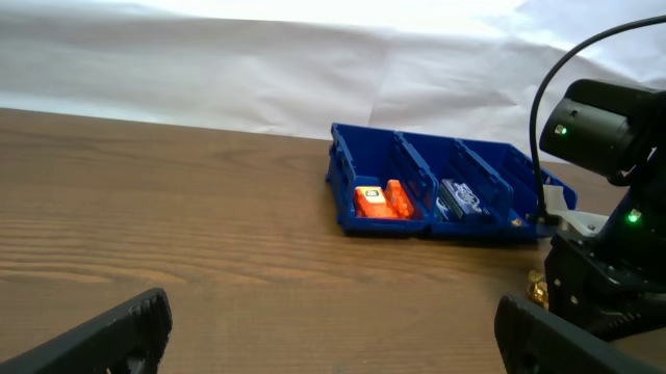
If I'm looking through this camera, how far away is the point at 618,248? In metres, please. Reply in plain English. Along the camera's viewing axis, the point at 618,248 is 0.260 m out.
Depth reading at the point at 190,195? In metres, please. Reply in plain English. Seen from the camera, the point at 190,195 lies at a depth of 0.416 m.
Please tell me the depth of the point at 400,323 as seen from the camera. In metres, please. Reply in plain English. The camera sees the point at 400,323 at a depth of 0.306 m.
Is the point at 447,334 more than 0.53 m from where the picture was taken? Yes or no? no
